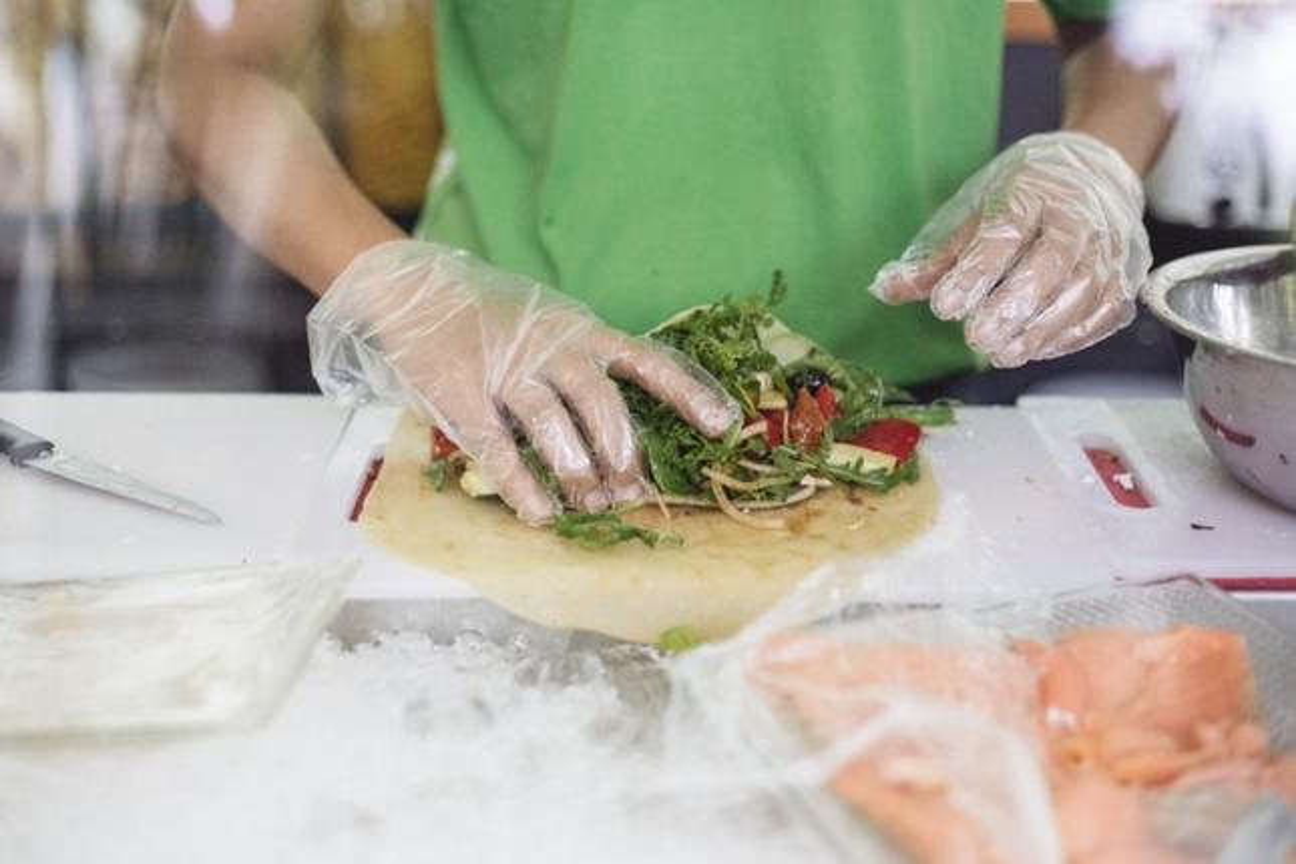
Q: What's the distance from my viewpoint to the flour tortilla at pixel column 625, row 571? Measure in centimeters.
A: It's 102.4 cm away.
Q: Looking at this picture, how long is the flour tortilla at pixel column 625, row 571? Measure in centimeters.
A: 27.8 cm.
